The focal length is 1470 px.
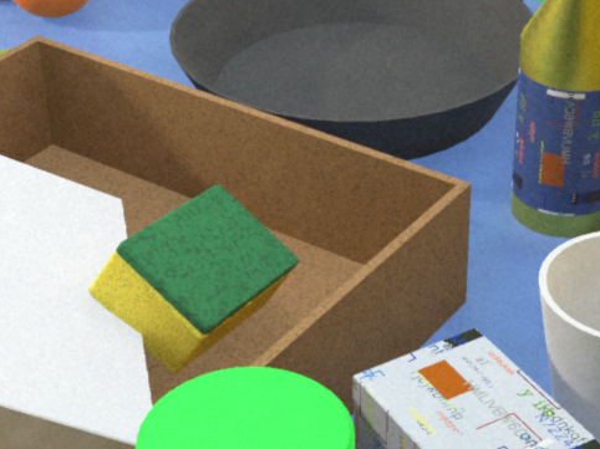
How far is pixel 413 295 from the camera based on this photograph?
72.6 cm

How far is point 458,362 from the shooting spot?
623mm

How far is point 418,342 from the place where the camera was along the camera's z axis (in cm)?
74.8

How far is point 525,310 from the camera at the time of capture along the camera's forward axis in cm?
77.5

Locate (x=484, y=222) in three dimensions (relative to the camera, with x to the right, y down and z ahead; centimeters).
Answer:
(10.6, -0.1, 84.5)

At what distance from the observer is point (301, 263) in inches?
31.94

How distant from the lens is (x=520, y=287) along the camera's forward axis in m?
0.791

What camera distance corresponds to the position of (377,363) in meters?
0.716

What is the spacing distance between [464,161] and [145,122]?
0.644 ft

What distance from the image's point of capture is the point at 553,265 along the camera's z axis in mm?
673

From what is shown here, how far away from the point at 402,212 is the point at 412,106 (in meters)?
0.194

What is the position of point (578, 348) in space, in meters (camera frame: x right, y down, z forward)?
(0.121, 0.054, 0.638)

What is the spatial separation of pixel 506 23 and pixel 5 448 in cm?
51.6
